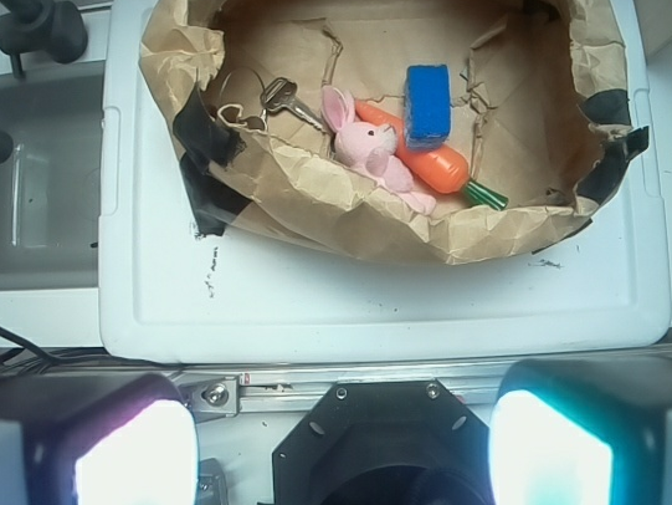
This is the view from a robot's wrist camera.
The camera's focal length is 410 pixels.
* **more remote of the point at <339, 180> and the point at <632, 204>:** The point at <632, 204>
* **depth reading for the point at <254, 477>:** 27.5cm
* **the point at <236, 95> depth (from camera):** 29.7cm
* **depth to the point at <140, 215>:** 29.1cm
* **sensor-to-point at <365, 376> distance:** 27.9cm
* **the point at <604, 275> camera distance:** 28.4cm
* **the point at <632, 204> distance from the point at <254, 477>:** 33.1cm
